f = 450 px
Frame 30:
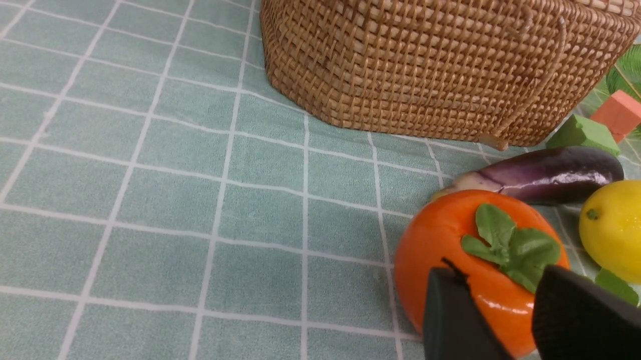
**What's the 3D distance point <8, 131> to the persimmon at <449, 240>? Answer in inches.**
8.8

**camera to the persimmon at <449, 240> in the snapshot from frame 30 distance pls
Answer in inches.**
7.8

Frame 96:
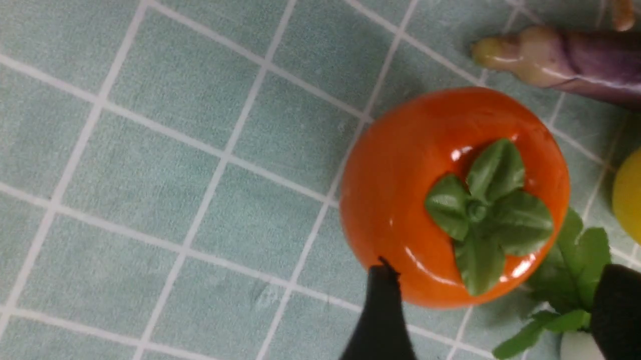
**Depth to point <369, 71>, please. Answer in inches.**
7.7

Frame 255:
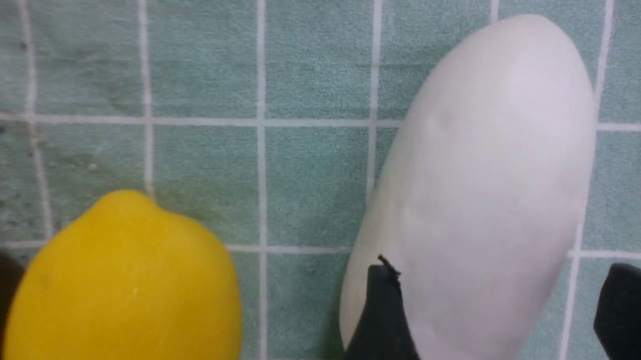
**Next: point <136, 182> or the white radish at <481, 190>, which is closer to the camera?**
white radish at <481, 190>

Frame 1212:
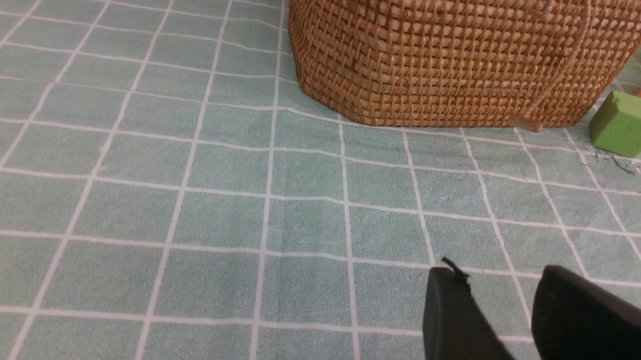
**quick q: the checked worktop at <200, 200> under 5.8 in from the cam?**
No

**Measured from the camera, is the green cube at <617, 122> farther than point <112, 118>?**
Yes

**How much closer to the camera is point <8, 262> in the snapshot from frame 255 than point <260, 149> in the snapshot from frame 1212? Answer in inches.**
4.6

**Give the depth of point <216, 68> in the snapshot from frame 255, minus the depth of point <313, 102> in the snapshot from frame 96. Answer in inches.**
-1.1

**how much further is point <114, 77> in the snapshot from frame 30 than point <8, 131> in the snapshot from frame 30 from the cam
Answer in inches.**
2.1

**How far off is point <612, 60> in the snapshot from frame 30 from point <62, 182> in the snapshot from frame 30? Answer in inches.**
14.2

